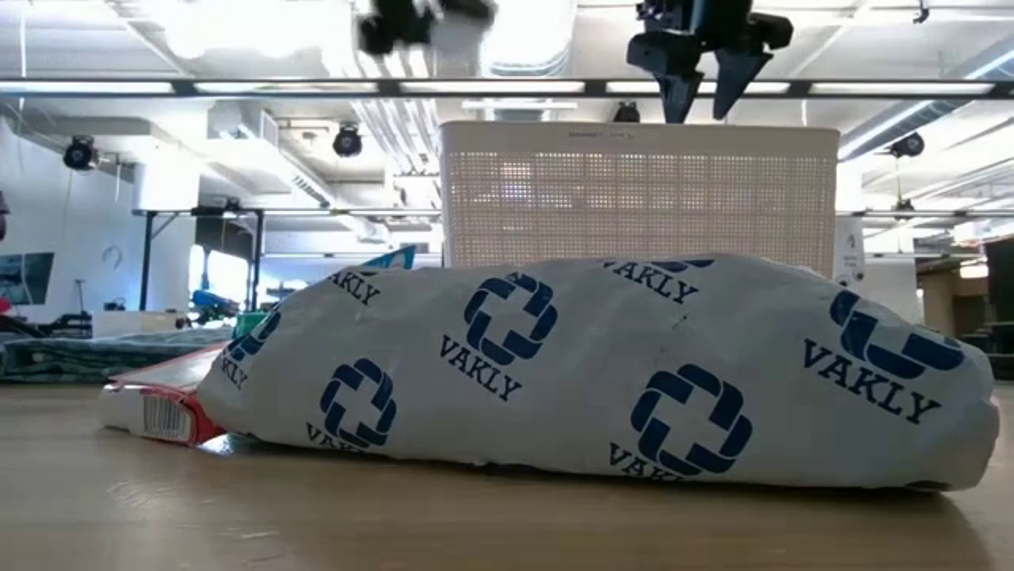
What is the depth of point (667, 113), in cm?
53.8
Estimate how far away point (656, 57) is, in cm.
46.7
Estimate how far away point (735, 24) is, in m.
0.48
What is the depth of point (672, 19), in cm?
51.9
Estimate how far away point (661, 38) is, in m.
0.46
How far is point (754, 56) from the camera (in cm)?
53.1
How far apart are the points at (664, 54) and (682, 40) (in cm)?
1.9
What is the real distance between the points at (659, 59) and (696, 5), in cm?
7.8
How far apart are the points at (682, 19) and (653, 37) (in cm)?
6.3
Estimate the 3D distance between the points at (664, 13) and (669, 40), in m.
0.09
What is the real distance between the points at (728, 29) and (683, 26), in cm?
4.8
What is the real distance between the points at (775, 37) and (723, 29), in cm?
8.0
